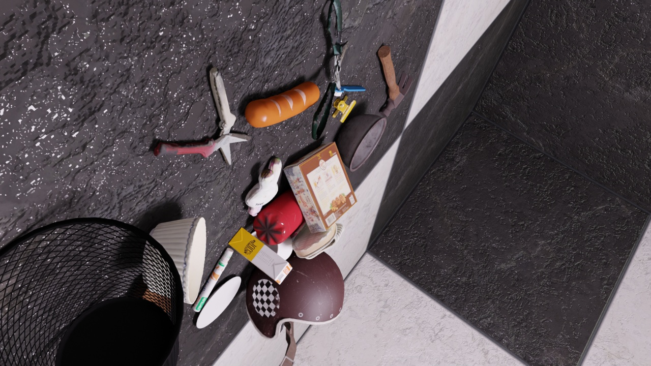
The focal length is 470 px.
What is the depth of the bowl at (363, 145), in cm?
108.6
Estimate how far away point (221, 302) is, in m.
1.006
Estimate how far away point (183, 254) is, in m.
0.590
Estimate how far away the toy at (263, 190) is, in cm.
83.0
